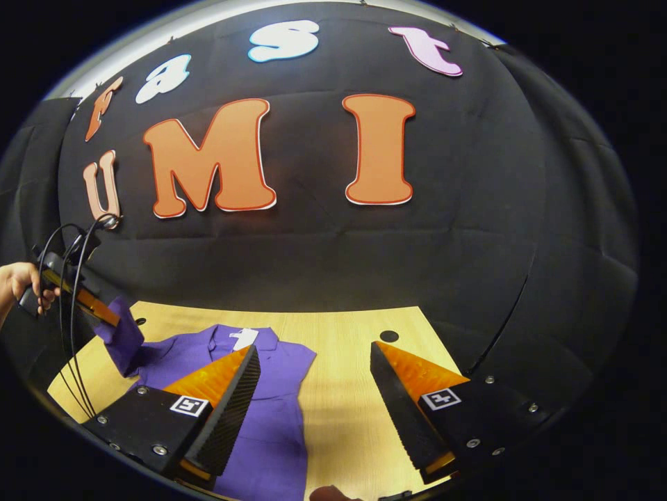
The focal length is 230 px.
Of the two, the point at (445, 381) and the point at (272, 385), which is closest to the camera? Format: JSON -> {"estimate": "point at (445, 381)"}
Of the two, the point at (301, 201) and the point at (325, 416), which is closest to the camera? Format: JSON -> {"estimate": "point at (325, 416)"}
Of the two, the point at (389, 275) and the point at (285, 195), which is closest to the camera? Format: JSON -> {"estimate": "point at (285, 195)"}
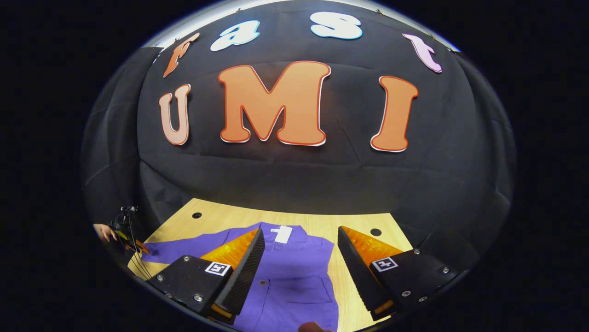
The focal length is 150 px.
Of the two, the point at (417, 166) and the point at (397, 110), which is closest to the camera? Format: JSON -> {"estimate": "point at (397, 110)"}
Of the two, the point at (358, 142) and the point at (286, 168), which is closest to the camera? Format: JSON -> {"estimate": "point at (358, 142)"}
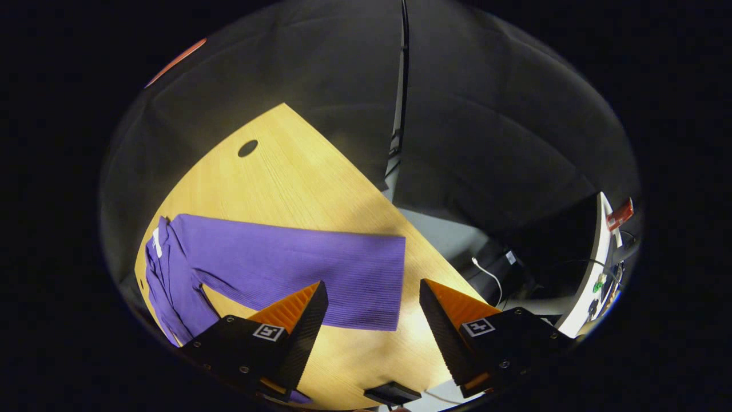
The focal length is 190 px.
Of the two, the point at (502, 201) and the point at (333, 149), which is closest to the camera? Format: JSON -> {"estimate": "point at (333, 149)"}
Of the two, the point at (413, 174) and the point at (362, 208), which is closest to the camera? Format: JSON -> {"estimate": "point at (362, 208)"}
